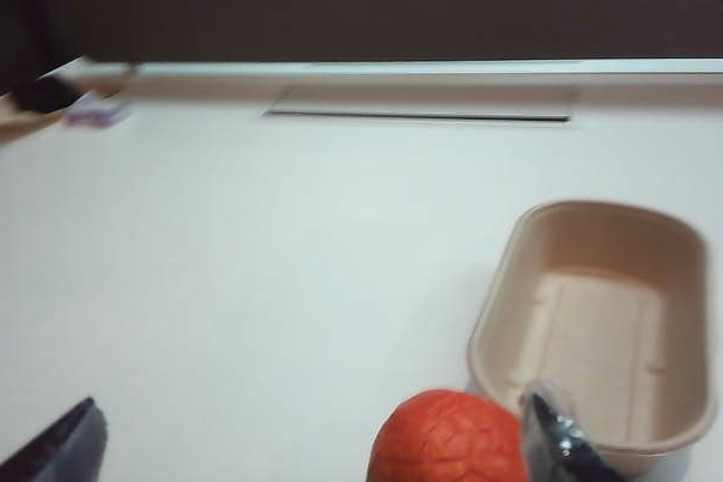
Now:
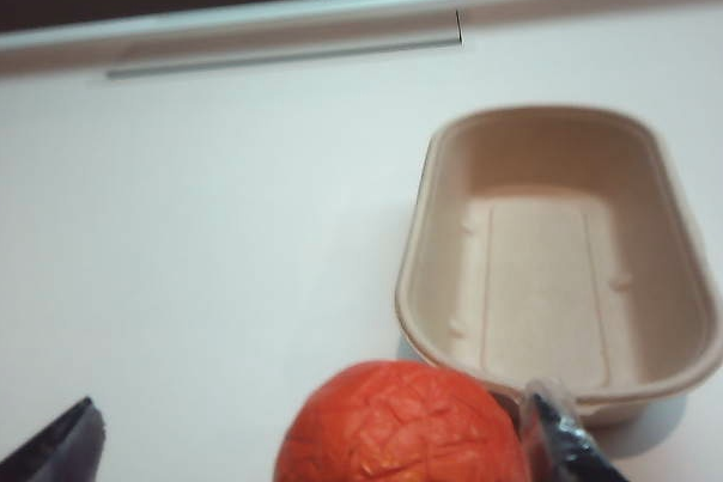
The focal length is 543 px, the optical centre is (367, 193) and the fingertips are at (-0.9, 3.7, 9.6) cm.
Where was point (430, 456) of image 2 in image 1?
[474, 456]
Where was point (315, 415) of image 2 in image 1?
[403, 417]
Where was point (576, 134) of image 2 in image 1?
[645, 233]
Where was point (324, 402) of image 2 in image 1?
[410, 410]
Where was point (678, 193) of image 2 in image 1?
[710, 301]
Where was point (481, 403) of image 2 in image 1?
[515, 431]
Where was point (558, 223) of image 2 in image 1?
[617, 307]
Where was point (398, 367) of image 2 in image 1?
[461, 396]
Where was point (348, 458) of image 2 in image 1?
[422, 447]
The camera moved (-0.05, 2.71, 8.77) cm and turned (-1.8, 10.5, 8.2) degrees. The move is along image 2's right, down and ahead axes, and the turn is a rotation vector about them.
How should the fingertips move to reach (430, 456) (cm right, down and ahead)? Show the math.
Match in image 1: (474, 456)
Lens distortion: small
Without the rotation = (474, 456) rotated by (1.8, -10.5, -8.2) degrees = (406, 419)
Parallax in y = 419 − 456 = -37 px
Pixels from centre = 419 − 193 = 226 px
Depth = (focal length × move down − pixels from centre × move ahead) / parallax = (543 × 2.71 − 226 × 8.77) / (-37) = (1471.53 − 1982.02) / (-37) = -510.49 / (-37) = 13.8 cm
Right of the camera = (x − centre x) × depth / focal length = (430 − 367) × 13.8 / 543 = 1.6 cm
Down from the camera = (y − centre y) × depth / focal length = (456 − 193) × 13.8 / 543 = 6.7 cm
From the fingertips = (right, down, depth) − fingertips = (1.6, 6.7, 13.8) − (-0.9, 3.7, 9.6) = (2.5, 3.0, 4.2) cm
Would closing now pinch that exact spot? no
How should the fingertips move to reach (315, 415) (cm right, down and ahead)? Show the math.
Match in image 1: (403, 417)
Lens distortion: small, but the shift is too small to rely on once the turn is undone
Estimated depth ≈ 15.3 cm
Right of the camera = (x − centre x) × depth / focal length = (315 − 367) × 15.3 / 543 = -1.5 cm
Down from the camera = (y − centre y) × depth / focal length = (415 − 193) × 15.3 / 543 = 6.3 cm
From the fingertips = (right, down, depth) − fingertips = (-1.5, 6.3, 15.3) − (-0.9, 3.7, 9.6) = (-0.6, 2.6, 5.7) cm
Would closing now pinch that exact spot? no
